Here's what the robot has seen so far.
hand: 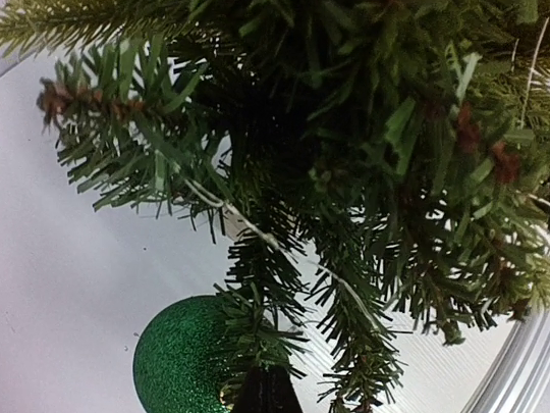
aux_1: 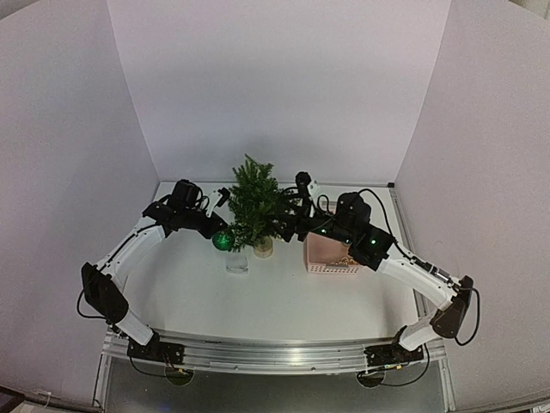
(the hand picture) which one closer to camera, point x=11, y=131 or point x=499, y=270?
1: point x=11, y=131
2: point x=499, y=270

2

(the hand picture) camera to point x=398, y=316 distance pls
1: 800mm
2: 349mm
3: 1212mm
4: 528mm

2

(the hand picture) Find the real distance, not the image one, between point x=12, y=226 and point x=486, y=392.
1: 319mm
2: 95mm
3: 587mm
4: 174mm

3

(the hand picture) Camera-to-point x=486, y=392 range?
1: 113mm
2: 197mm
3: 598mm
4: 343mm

4

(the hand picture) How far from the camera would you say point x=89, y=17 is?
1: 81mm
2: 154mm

1

